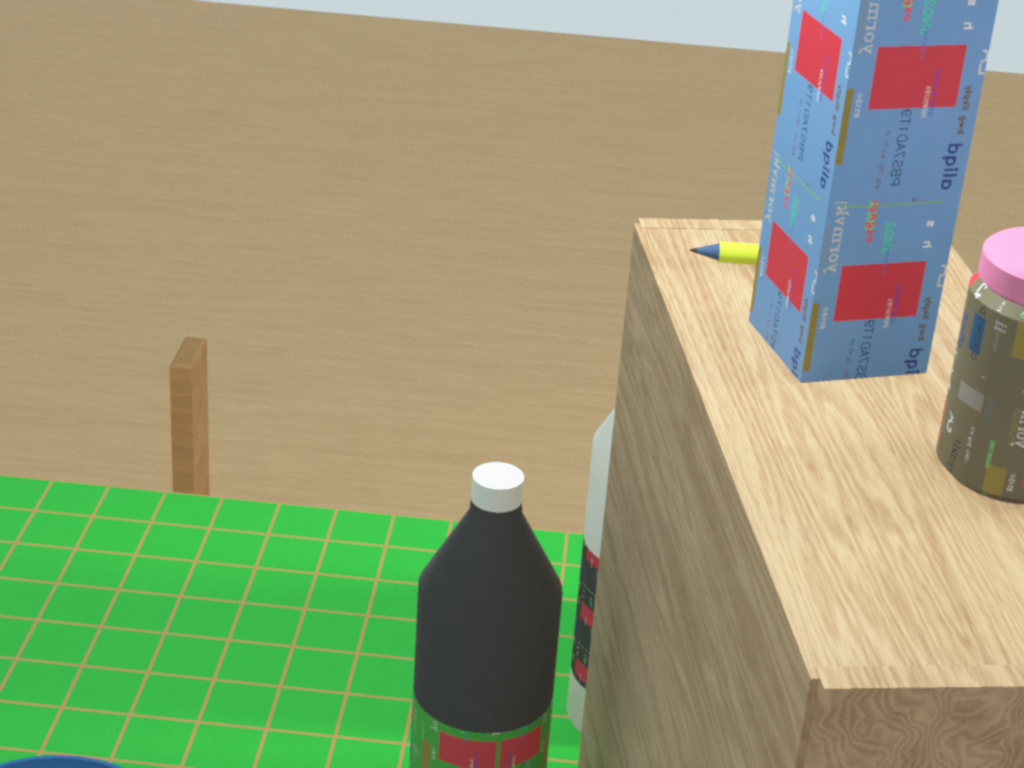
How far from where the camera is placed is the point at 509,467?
1.086m

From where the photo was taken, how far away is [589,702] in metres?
1.245

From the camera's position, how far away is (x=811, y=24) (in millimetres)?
885

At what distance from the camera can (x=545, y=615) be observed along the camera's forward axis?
1.090 m

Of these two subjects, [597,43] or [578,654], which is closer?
[578,654]

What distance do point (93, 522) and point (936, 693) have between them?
3.273 feet

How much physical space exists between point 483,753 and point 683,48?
15.045 feet

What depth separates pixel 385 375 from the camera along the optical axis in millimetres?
3585

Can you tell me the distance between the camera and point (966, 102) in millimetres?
875

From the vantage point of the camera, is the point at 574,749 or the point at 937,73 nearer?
the point at 937,73

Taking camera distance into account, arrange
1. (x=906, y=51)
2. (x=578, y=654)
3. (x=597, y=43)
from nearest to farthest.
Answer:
1. (x=906, y=51)
2. (x=578, y=654)
3. (x=597, y=43)

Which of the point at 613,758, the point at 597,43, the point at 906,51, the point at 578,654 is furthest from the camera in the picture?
the point at 597,43

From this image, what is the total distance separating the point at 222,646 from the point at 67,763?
0.222 m

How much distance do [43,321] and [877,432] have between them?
3.021 m

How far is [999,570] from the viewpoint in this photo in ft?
2.592

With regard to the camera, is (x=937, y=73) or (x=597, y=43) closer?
(x=937, y=73)

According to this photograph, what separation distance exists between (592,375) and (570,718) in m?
2.285

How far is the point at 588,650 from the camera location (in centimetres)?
132.7

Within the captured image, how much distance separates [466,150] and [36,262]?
1208 millimetres

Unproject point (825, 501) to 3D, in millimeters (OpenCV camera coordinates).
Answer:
(142, 53, 831)

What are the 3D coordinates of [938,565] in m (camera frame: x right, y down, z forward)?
(0.183, 0.078, 0.790)

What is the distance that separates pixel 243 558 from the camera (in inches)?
60.33

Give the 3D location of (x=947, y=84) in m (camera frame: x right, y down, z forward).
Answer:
(0.206, -0.141, 0.868)
